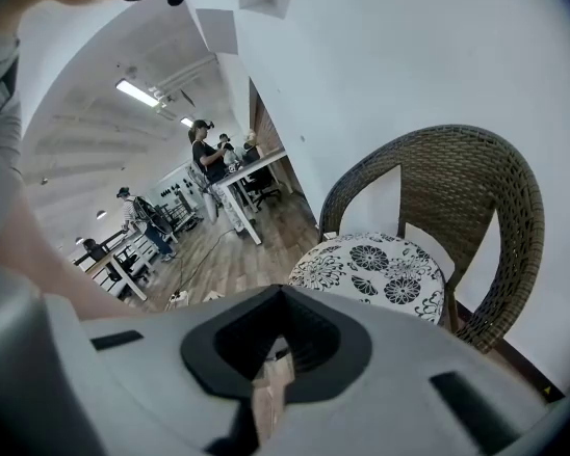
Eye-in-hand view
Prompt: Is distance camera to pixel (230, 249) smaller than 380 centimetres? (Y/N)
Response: Y

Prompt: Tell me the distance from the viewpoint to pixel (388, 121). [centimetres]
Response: That's 35.5 centimetres.

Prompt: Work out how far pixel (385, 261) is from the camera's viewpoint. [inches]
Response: It's about 15.5 inches away.

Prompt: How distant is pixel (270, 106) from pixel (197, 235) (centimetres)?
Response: It's about 327.5 centimetres.

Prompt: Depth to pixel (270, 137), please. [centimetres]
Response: Looks like 213.4 centimetres.

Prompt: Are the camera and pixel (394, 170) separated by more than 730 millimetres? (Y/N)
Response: N

